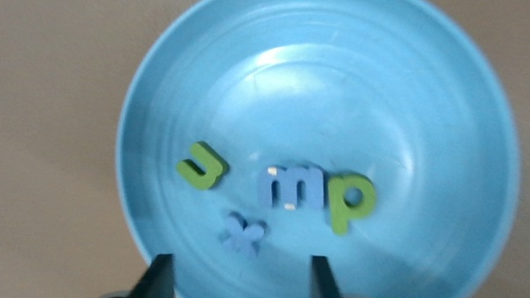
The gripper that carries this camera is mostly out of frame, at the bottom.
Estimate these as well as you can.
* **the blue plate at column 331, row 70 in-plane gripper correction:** 5 centimeters right / 10 centimeters up.
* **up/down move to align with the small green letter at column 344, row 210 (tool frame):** 3 centimeters up.
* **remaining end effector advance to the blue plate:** 3 centimeters.
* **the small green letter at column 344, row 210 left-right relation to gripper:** Right.
